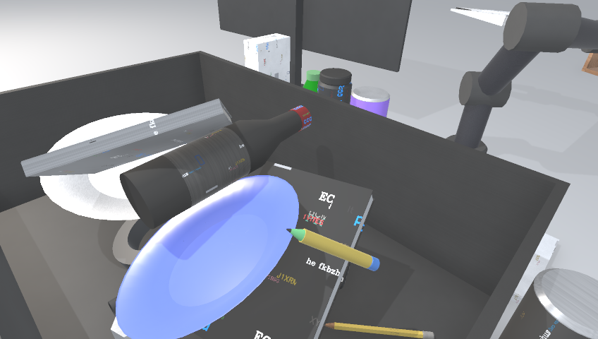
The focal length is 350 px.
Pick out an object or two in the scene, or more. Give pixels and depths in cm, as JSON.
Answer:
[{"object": "pencil", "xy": [381, 330], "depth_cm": 36.4}, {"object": "book", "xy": [131, 142], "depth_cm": 30.2}, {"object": "plate", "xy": [207, 259], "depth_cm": 33.4}, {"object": "marker", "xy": [335, 248], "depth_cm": 28.2}]

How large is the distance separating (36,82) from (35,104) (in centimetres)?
61.3

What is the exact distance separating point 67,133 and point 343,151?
1.396 ft

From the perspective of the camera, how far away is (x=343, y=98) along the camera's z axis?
0.62m

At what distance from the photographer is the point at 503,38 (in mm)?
479

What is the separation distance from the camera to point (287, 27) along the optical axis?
2.592 feet

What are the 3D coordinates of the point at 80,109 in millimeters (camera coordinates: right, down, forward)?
(-338, -92, 538)

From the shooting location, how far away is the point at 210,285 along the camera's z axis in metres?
0.30

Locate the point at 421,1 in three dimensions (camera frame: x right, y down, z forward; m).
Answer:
(0.876, -1.204, 2.487)

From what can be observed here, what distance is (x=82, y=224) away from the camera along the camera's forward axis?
0.50m

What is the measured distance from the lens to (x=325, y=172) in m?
0.53

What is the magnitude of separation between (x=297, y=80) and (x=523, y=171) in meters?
0.60

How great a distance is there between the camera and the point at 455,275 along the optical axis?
1.424 ft

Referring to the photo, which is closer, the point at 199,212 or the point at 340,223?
the point at 340,223

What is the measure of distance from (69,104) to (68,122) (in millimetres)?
28

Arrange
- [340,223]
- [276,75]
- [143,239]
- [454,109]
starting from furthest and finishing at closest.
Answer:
1. [454,109]
2. [276,75]
3. [143,239]
4. [340,223]

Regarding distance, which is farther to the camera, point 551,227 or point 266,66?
point 266,66

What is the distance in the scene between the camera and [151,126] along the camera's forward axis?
304 mm
